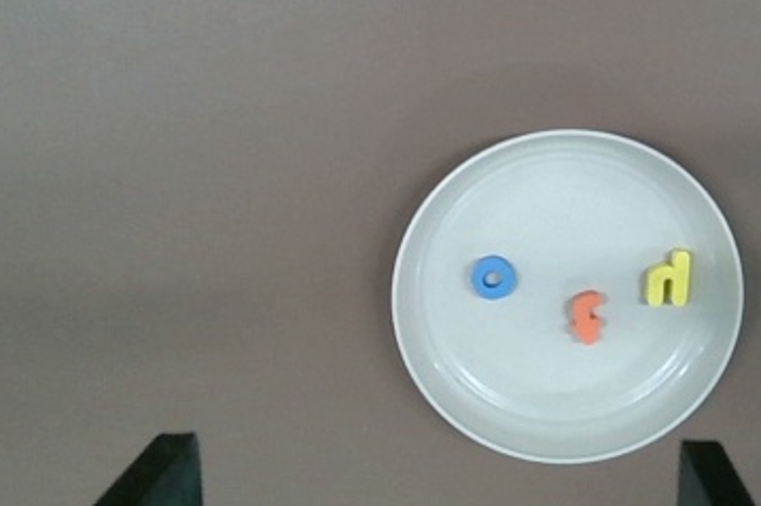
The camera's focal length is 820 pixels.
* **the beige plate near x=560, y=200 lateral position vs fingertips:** 4.8 cm to the right
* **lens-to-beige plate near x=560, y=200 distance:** 47.1 cm
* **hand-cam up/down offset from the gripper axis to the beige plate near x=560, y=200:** 0.1 cm up
